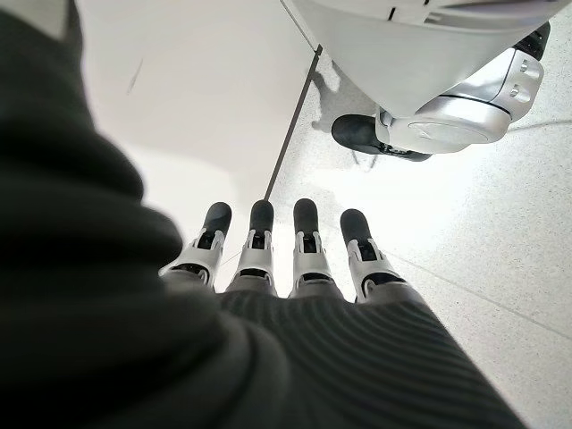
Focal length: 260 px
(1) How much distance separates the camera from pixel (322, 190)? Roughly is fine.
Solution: 55 centimetres.
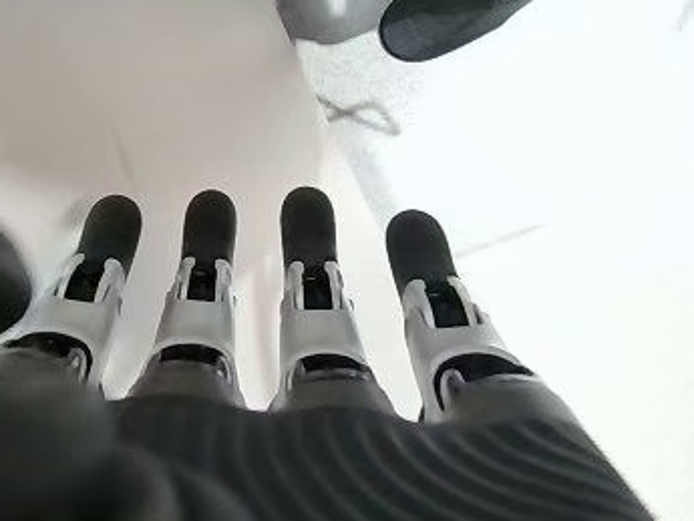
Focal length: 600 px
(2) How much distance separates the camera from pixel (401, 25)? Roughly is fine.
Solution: 49 centimetres.
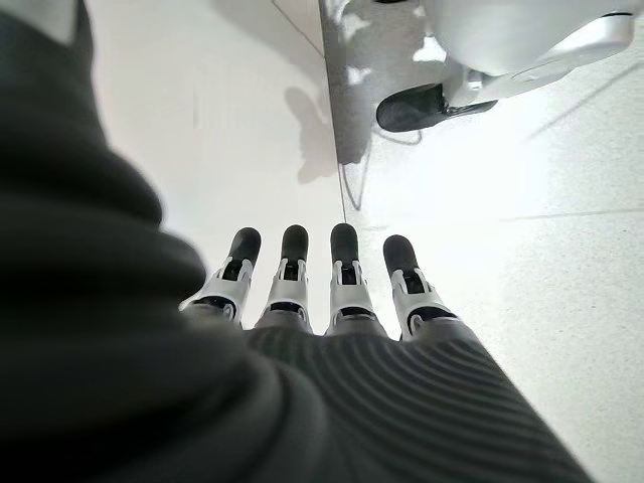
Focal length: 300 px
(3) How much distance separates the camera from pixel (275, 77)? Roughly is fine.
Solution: 29 centimetres.
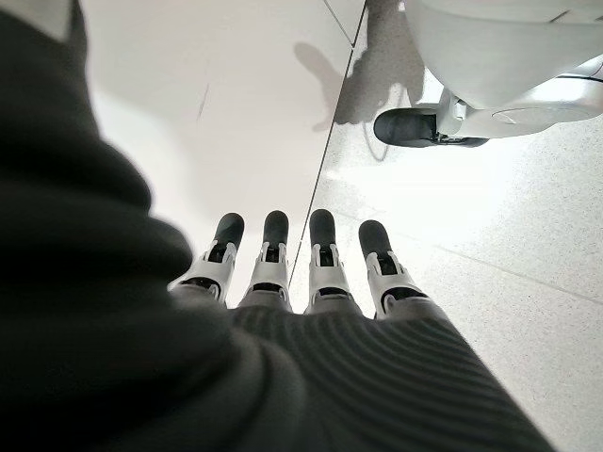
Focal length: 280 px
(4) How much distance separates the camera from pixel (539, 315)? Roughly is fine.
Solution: 49 centimetres.
